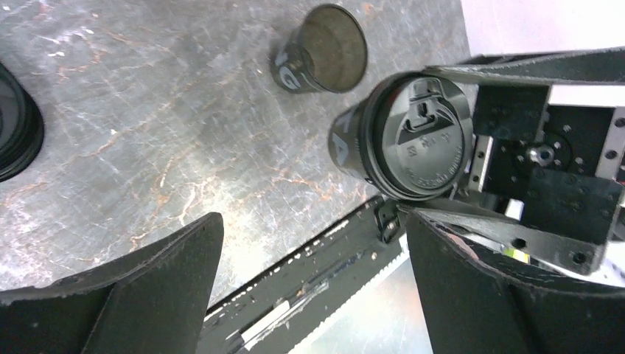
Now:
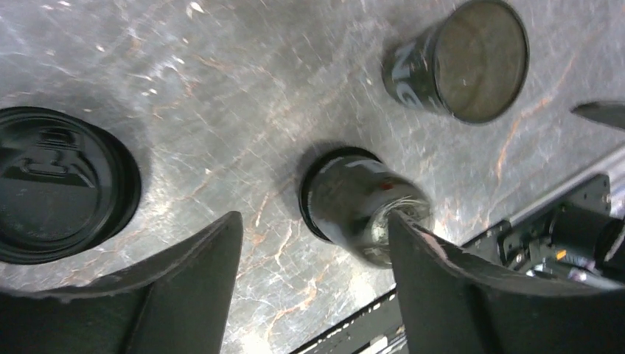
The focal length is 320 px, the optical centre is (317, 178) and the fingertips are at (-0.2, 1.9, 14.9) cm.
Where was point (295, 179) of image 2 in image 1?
[198, 146]
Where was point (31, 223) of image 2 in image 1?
out of view
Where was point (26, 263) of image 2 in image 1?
out of view
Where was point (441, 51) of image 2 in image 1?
[309, 45]
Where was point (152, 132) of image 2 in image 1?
[57, 90]
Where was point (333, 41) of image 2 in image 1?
[228, 36]
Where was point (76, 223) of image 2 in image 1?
out of view
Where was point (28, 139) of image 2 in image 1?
out of view
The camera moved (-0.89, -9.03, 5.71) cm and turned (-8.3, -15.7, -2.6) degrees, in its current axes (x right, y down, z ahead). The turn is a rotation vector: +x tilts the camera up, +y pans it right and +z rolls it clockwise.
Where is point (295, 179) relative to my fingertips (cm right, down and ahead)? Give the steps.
Same point in image 1: (198, 146)
Lens distortion: small
With the camera's turn undone = (198, 146) rotated by (8.3, 15.7, 2.6) degrees = (292, 98)
Disparity in y = 98 - 179 = -81 px
Pixels from centre = 98 - 178 = -80 px
Depth = (focal length × move down - pixels from centre × move ahead) / disparity = (320 × (-9.03) - (-80) × 5.71) / (-81) = (-2889.6 - (-456.8)) / (-81) = -2432.8 / (-81) = 30.0 cm
Right of the camera = (x - centre x) × depth / focal length = (295 - 317) × 30.0 / 320 = -2.1 cm
Down from the camera = (y - centre y) × depth / focal length = (179 - 178) × 30.0 / 320 = 0.1 cm
Offset = (right, down, depth) - fingertips = (-2.1, 0.1, 30.0) - (-0.2, 1.9, 14.9) = (-1.9, -1.8, 15.1) cm
If I closed now, would that point be between the fingertips? no
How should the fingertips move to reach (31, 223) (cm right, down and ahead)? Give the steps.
Same point in image 1: out of view, so can't triangulate
Depth by eye ≈ 19.7 cm
Right of the camera ≈ -17.9 cm
Down from the camera ≈ 2.8 cm
Offset = (right, down, depth) - fingertips = (-17.9, 2.8, 19.7) - (-0.2, 1.9, 14.9) = (-17.7, 0.9, 4.8) cm
If I closed now, would that point be between the fingertips? no
